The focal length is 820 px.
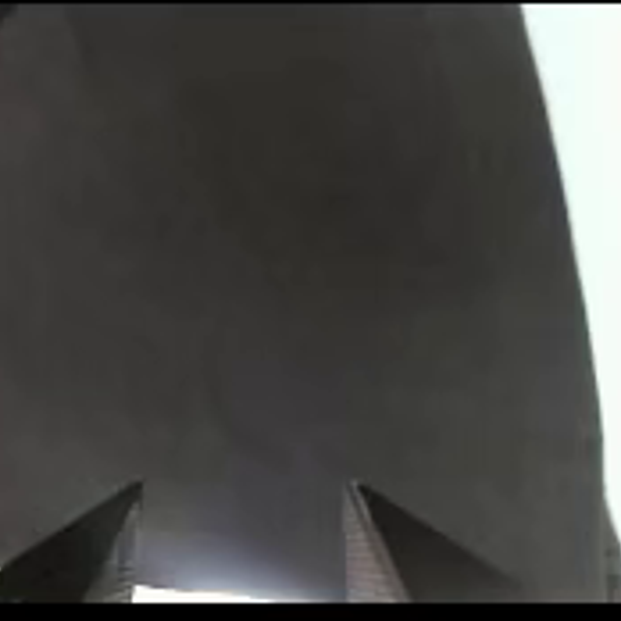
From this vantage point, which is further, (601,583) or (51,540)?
(601,583)

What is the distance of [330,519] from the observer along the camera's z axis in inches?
10.04

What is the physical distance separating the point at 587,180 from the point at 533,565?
10.4cm

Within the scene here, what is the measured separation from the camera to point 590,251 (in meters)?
0.196

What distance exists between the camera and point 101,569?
14.8 cm

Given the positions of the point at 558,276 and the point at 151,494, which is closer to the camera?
the point at 558,276

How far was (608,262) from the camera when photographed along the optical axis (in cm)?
19.4

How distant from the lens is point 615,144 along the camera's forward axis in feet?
0.614

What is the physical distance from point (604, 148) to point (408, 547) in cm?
9.8

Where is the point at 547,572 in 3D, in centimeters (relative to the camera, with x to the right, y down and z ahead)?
(6.4, 7.1, 22.5)

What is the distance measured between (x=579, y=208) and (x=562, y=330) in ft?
0.097

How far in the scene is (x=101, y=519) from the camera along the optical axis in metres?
0.162

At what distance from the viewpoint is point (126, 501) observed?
0.174 metres

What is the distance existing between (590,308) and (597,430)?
0.102 feet

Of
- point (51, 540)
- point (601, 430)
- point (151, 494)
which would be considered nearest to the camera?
point (51, 540)

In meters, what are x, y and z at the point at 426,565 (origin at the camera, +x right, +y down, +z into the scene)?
(0.021, 0.046, 0.147)

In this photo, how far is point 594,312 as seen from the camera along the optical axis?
0.654 feet

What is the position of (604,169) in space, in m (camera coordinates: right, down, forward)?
(0.065, -0.031, 0.189)

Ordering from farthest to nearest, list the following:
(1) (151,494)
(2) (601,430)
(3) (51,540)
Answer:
(1) (151,494)
(2) (601,430)
(3) (51,540)

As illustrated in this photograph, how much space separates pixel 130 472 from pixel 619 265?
0.594 ft

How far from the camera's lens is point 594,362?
0.664 feet

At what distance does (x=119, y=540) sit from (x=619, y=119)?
0.453ft
